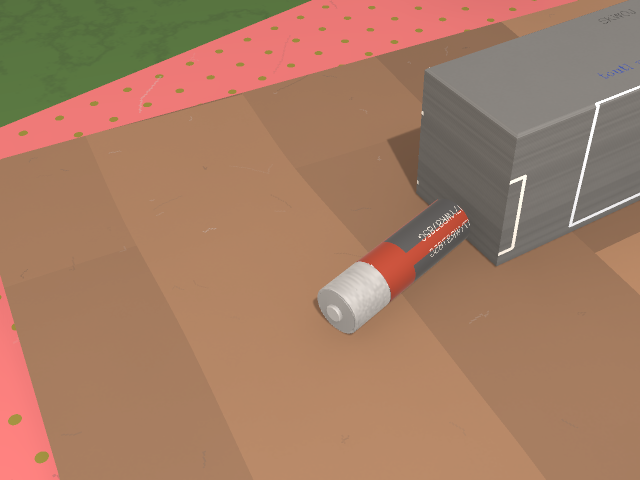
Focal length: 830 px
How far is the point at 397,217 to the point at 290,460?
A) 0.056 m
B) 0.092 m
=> B
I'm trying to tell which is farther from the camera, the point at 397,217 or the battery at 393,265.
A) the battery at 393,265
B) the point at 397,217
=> B
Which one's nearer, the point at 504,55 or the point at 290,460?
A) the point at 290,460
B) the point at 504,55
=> A
